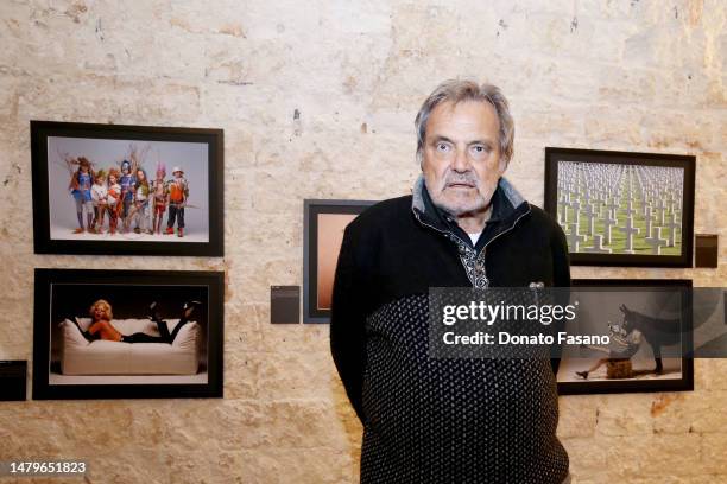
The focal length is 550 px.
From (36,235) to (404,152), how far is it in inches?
54.9

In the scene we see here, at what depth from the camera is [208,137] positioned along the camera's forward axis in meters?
2.05

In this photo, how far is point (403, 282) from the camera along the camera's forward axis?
139 centimetres

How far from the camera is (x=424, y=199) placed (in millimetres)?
1486

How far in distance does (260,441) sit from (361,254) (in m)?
1.03

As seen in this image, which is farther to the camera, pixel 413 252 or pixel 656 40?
pixel 656 40

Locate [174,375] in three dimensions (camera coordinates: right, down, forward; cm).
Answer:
(-71, 50, 205)

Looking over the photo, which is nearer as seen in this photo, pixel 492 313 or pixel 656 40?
pixel 492 313

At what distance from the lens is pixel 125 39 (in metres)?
2.03

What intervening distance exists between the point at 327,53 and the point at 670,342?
1870mm

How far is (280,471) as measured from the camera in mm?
2098

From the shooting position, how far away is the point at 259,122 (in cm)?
209

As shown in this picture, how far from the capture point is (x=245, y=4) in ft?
6.85

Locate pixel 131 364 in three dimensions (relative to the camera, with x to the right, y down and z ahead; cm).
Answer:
(-86, 45, 203)

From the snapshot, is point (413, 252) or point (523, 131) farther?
point (523, 131)

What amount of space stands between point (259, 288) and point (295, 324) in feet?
0.63

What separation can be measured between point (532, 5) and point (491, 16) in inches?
7.3

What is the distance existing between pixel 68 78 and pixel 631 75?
87.9 inches

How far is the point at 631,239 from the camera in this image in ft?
7.54

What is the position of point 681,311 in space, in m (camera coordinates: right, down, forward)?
(1.37, 0.30, 2.37)

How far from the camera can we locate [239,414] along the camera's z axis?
2.08m
